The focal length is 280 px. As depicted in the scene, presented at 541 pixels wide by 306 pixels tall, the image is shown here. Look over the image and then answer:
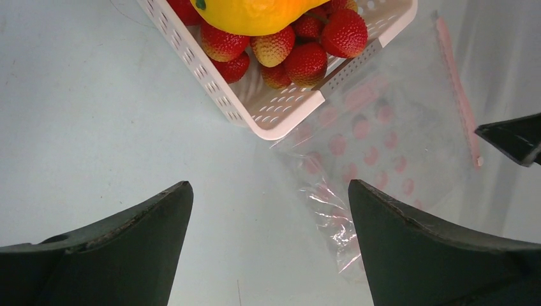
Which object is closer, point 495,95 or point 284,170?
point 284,170

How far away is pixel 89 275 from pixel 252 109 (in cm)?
22.4

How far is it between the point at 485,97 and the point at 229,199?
1.533 ft

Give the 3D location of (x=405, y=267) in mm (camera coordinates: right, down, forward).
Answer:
(43, 37, 87)

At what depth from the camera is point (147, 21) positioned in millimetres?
237

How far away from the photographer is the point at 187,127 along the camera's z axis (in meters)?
0.26

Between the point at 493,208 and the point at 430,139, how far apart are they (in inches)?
8.98

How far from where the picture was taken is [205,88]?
0.26 metres

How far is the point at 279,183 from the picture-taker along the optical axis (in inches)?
12.07

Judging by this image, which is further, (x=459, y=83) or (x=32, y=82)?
(x=459, y=83)

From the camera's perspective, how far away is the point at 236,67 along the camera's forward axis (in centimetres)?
23.4

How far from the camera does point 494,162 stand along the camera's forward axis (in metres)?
0.49

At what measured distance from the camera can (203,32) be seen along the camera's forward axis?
0.659ft

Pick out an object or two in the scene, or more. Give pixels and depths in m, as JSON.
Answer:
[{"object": "dimpled red strawberries", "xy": [306, 60], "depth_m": 0.228}]

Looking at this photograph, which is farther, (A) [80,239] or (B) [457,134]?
(B) [457,134]

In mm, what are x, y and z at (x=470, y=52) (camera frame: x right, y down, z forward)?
(318, -162, 436)

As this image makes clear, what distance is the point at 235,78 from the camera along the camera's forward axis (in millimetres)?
242

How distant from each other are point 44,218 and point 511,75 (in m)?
0.70
